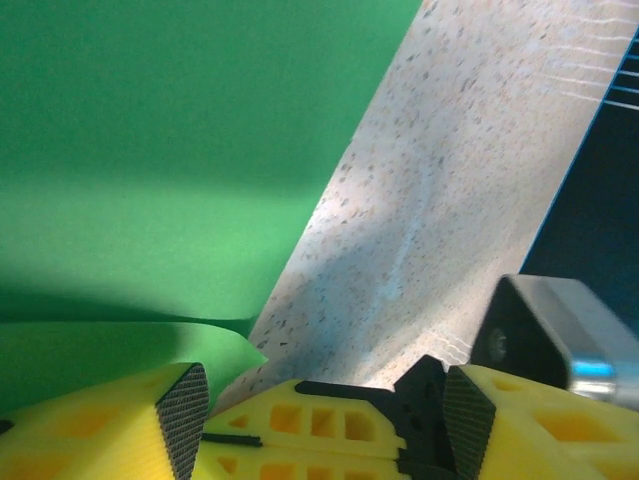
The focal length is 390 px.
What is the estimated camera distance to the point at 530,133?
269mm

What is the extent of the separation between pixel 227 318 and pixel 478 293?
0.33 meters

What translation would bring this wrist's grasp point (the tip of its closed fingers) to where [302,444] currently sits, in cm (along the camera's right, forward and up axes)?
(-0.6, 2.3, -2.7)

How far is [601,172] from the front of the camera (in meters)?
0.52

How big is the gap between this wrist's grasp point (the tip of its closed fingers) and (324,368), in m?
0.09

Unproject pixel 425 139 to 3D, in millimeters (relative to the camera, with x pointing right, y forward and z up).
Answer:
(42, 154, 40)

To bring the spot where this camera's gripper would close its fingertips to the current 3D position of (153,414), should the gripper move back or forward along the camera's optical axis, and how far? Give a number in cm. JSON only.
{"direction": "back", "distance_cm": 2.6}

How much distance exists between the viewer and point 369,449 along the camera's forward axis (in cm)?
11.7

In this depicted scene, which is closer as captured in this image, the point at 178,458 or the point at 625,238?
the point at 178,458

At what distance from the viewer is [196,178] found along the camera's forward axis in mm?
82

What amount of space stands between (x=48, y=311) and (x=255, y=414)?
7.2 centimetres

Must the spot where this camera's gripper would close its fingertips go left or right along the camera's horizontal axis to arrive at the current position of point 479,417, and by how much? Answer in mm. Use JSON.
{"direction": "right", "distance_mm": 29}

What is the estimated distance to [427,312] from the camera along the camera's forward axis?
0.884ft

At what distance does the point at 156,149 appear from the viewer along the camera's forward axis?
0.07m

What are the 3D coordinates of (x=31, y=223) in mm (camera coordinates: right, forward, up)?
(-47, 62, 3)

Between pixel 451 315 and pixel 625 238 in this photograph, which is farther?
pixel 625 238

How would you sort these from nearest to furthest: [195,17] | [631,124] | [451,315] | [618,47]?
[195,17] → [451,315] → [618,47] → [631,124]

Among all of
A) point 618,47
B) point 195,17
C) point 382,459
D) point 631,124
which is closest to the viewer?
point 195,17

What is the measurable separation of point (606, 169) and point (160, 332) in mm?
615

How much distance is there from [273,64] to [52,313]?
0.217ft

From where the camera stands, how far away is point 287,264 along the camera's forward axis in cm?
12.0

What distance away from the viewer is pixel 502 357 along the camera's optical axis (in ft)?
0.38

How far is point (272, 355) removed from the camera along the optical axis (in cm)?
13.7

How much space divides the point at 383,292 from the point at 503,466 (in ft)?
0.42

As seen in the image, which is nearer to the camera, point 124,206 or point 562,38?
point 124,206

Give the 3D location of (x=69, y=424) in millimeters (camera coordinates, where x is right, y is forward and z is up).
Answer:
(-42, 64, -31)

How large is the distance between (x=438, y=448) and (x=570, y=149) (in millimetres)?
421
